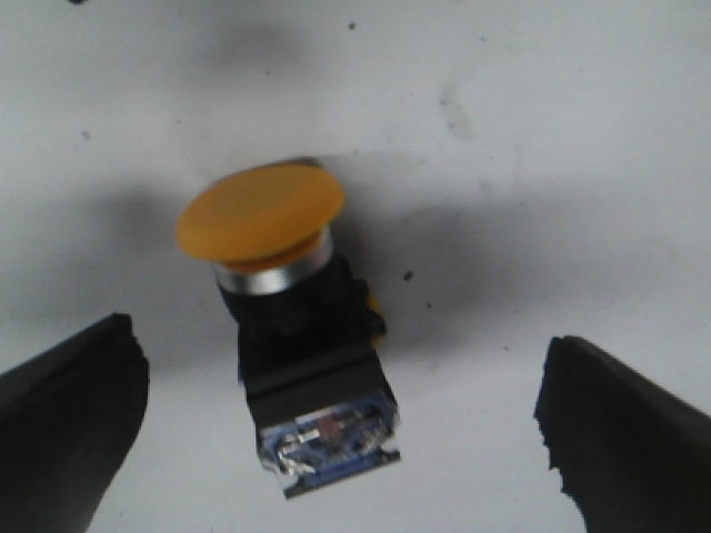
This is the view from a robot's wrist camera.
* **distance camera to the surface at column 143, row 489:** 16.7 centimetres
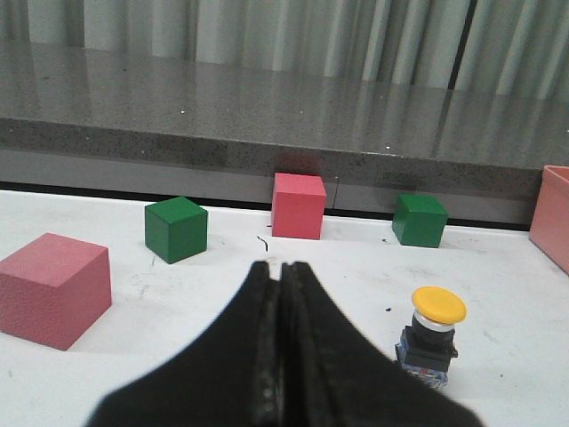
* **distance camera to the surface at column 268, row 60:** 114.4 centimetres
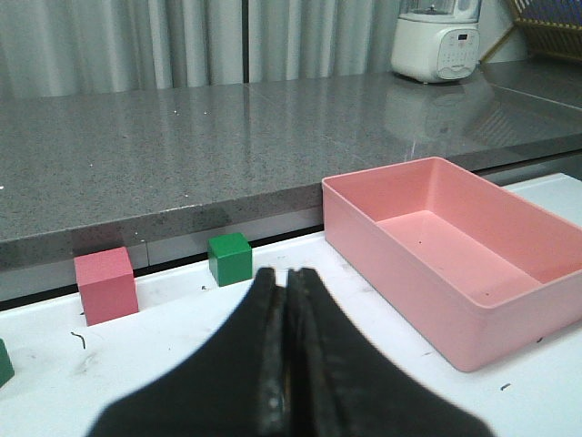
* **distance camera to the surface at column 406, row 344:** 51.6 centimetres
